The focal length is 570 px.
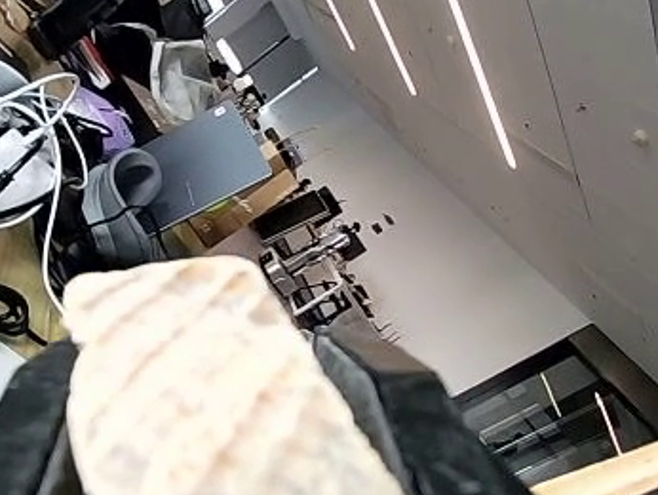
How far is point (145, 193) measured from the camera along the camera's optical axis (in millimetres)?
804

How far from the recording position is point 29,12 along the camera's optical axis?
1.111 meters

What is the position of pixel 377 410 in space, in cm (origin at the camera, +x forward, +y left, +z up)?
(6.6, -0.6, -1.9)

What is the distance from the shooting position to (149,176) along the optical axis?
31.78 inches

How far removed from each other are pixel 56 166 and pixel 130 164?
26.9 cm

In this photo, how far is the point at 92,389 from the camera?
6.2 centimetres

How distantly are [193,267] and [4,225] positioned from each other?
0.449 metres

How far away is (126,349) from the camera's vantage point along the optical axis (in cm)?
6.7

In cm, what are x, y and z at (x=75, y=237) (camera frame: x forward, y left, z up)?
(65.7, 30.2, 1.6)

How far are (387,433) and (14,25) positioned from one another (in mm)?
1151

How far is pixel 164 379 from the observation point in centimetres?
6.3

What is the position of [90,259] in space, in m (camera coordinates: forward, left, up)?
(0.669, 0.289, -0.012)

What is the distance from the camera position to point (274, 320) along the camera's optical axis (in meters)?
0.076

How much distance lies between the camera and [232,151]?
0.889 m

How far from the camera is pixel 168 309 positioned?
2.89 inches
